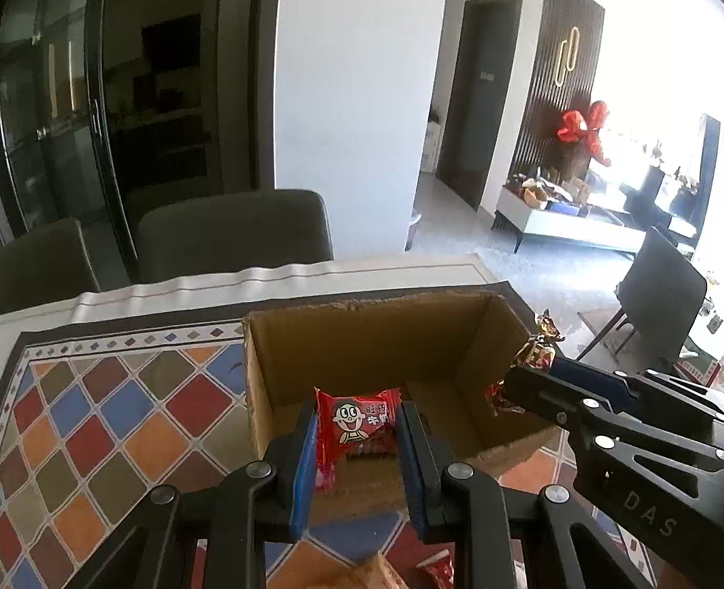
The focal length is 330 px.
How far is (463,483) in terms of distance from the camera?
68 mm

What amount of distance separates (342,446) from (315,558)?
21.7 cm

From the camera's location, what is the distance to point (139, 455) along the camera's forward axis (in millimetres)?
268

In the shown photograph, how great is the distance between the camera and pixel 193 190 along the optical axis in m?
2.483

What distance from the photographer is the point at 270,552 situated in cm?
21.9

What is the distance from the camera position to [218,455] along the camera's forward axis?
11.42 inches

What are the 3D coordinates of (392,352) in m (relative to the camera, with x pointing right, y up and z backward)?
(0.030, -0.057, -0.315)

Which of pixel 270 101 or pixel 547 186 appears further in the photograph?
pixel 547 186

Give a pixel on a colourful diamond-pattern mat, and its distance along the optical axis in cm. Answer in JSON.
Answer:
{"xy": [99, 418], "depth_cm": 29.0}

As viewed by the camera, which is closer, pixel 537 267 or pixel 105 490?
pixel 105 490

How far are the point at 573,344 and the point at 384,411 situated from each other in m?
1.862

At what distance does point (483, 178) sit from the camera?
8.864ft

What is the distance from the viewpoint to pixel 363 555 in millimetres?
227

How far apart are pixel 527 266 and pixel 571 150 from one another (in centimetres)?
107.1

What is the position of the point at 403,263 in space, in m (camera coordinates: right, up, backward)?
(0.077, 0.058, -0.603)

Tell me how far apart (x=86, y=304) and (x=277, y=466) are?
0.608 meters

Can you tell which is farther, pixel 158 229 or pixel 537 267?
pixel 537 267

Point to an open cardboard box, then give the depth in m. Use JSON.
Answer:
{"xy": [378, 338], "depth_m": 0.295}

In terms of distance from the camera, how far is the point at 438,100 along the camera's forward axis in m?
3.004
